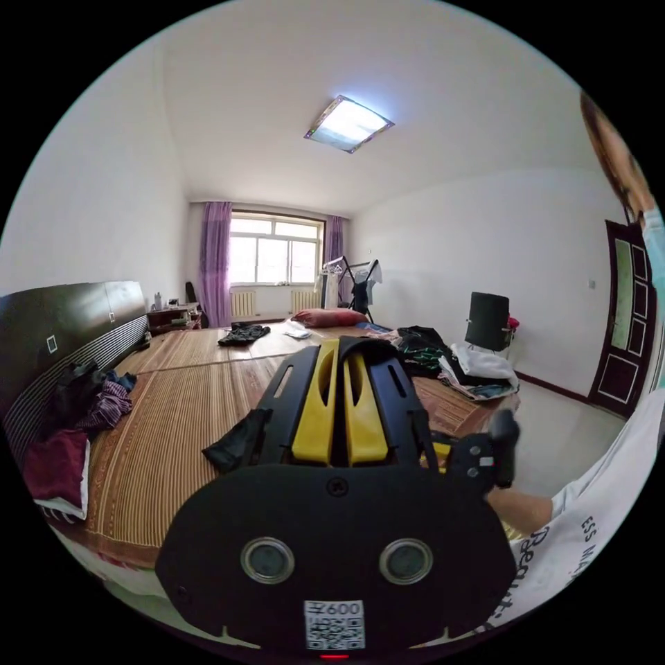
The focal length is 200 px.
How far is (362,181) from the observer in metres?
2.965

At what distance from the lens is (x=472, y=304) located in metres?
2.223

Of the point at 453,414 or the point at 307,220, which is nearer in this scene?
the point at 453,414

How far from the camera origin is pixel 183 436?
1.615 ft

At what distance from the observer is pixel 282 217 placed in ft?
13.572

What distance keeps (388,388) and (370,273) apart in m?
3.671

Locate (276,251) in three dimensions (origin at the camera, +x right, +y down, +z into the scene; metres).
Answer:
(-1.437, -2.129, 4.350)

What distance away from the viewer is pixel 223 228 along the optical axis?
339.2cm

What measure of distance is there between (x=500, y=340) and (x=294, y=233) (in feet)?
15.977

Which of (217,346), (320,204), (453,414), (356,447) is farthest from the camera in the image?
(320,204)

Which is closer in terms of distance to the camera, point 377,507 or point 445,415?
point 377,507

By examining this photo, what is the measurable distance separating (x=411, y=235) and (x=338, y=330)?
285.0 centimetres

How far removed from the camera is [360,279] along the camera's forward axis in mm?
3566

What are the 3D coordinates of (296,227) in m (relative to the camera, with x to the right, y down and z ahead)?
(-1.000, -2.846, 4.483)

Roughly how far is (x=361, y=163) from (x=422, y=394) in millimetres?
3439

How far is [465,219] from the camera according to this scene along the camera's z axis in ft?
7.668

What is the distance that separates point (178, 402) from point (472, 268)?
140.70 inches

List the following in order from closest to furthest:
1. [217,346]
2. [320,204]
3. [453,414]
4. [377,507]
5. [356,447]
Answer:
[377,507]
[356,447]
[453,414]
[217,346]
[320,204]

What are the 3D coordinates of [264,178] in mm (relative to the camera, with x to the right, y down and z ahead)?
(-1260, -2873, 2673)

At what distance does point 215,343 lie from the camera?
4.539 ft

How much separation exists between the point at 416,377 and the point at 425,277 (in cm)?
288.7

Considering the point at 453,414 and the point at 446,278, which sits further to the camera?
the point at 446,278

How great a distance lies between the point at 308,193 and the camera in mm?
3468
